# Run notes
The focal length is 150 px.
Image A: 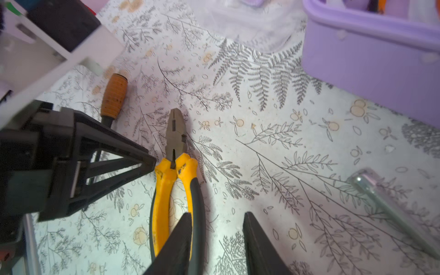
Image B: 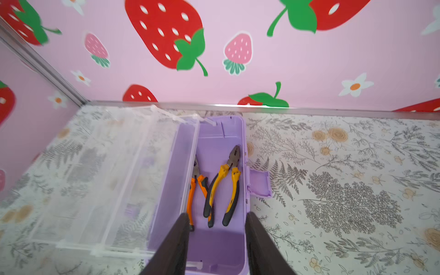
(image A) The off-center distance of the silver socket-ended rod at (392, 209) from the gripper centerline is thirteen centimetres right.
